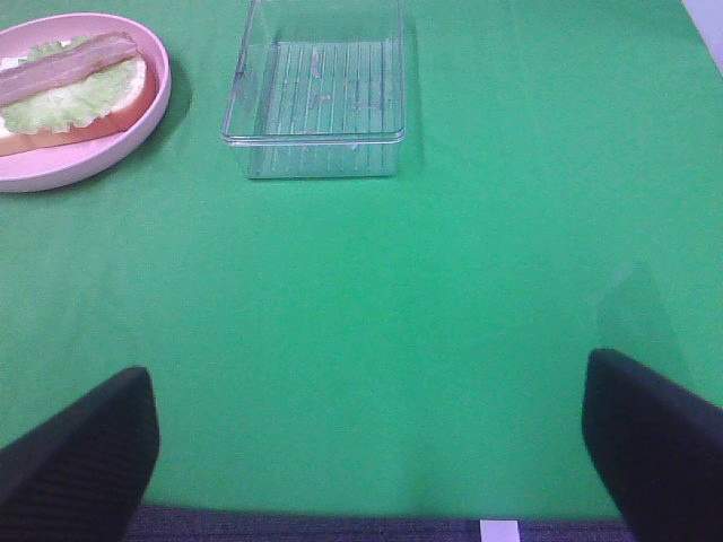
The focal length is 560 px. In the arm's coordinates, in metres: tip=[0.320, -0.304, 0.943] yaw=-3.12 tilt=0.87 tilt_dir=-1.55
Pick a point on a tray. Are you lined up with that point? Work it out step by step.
Tray: at (318, 96)
Spot straight below the gripper: (351, 499)
Gap right in the picture ≈ -0.028 m
Gap up in the picture ≈ 0.322 m
Picture right, in the arm's axes = (cos(yaw), sin(yaw)) = (cos(-3.12), sin(-3.12)) = (-1.000, -0.022)
Picture up, in the arm's axes = (-sin(yaw), cos(yaw)) = (0.022, -1.000)
Move = gap right * picture right + gap up * picture up = -0.028 * (-1.000, -0.022) + 0.322 * (0.022, -1.000) = (0.035, -0.321) m
Goal = tip + move = (0.320, -0.304) + (0.035, -0.321) = (0.355, -0.625) m
Distance to move = sqrt(0.035^2 + (-0.321)^2) = 0.323 m
Lined up (within 0.02 m)? 0.323 >= 0.02, so no
